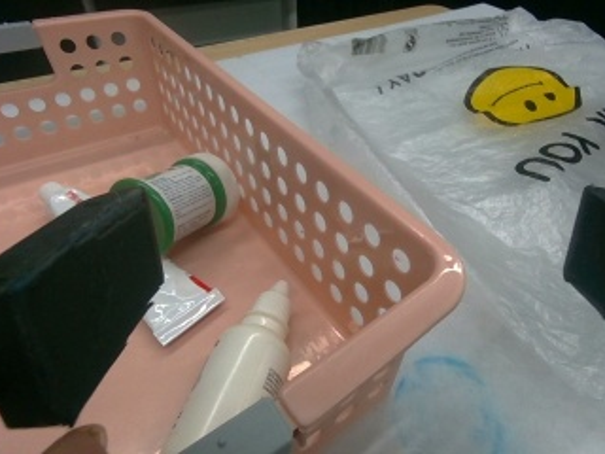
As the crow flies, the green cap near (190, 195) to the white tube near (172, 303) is 52 millimetres.
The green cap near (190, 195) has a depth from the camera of 208 millimetres.
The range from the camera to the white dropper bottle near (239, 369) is 151 millimetres.
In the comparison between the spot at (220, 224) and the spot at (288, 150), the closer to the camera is the spot at (288, 150).
